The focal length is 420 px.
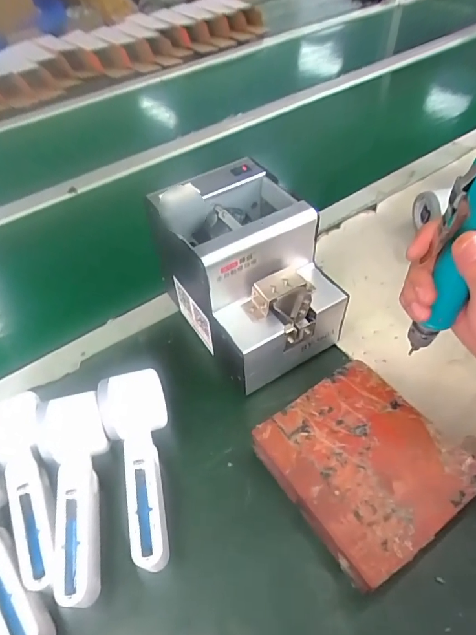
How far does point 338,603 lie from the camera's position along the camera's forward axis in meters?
0.314

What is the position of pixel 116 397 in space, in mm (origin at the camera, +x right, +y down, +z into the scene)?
(-113, 74, 390)

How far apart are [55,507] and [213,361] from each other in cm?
19.4

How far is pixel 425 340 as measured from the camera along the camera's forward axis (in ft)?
1.213

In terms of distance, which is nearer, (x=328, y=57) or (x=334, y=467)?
(x=334, y=467)

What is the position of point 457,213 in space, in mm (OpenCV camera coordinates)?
(142, -67, 271)

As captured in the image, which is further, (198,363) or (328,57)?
(328,57)

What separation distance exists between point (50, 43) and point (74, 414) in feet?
3.582

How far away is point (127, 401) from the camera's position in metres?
0.391

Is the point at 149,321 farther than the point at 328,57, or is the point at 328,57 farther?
the point at 328,57

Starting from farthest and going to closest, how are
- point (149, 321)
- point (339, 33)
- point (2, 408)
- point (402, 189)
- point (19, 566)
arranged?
1. point (339, 33)
2. point (402, 189)
3. point (149, 321)
4. point (2, 408)
5. point (19, 566)

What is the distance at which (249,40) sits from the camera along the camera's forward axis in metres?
1.161

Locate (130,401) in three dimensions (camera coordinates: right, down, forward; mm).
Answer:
(-100, 78, 391)

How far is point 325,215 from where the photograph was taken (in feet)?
2.030

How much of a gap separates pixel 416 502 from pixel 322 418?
94 millimetres

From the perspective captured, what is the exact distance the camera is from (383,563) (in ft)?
0.963

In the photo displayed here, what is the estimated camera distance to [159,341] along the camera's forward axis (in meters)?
0.469

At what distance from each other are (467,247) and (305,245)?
16.7 cm

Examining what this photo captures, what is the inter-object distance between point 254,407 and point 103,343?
196 mm

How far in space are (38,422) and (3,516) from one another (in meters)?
0.077

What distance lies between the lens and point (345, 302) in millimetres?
406

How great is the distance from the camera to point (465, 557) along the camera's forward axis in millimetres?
328

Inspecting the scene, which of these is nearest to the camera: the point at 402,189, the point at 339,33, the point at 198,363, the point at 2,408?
the point at 2,408
